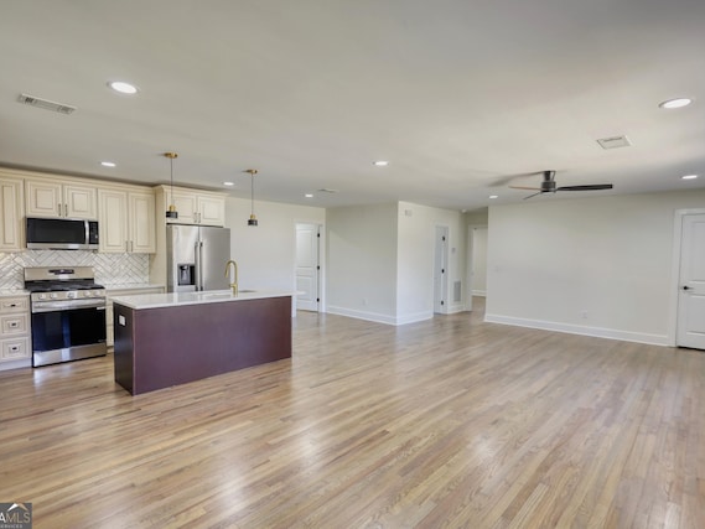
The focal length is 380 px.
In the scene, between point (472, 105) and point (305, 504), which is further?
point (472, 105)

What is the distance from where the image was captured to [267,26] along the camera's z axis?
1.68 meters

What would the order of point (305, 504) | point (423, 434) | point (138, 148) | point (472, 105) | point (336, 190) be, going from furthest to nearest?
point (336, 190) → point (138, 148) → point (423, 434) → point (472, 105) → point (305, 504)

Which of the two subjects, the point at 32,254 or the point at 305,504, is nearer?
the point at 305,504

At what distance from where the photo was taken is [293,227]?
26.6 feet

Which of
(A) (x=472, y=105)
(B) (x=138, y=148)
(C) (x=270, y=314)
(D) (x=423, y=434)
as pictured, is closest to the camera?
(A) (x=472, y=105)

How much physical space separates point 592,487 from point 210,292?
424 centimetres

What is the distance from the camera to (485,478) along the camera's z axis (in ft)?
7.98

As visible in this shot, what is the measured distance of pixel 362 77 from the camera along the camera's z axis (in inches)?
84.8

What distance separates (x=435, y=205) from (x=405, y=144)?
4642 mm

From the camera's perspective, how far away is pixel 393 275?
24.6 ft

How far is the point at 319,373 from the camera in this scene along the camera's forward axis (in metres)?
4.46

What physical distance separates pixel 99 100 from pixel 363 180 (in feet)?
10.7

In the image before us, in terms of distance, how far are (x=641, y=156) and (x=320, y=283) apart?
633cm

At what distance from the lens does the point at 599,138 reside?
3.21 m

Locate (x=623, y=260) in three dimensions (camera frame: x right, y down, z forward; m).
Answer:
(4.52, -0.06, 6.34)

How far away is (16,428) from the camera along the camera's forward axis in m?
2.99

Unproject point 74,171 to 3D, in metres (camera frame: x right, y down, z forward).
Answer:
(-3.52, -1.18, 4.75)

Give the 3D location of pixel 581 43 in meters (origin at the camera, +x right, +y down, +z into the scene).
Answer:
(1.08, -1.04, 1.79)

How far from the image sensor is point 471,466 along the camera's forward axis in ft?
8.43

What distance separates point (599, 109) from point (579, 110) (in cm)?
12

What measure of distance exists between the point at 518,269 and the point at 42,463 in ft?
24.5

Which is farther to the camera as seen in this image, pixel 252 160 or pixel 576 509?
pixel 252 160
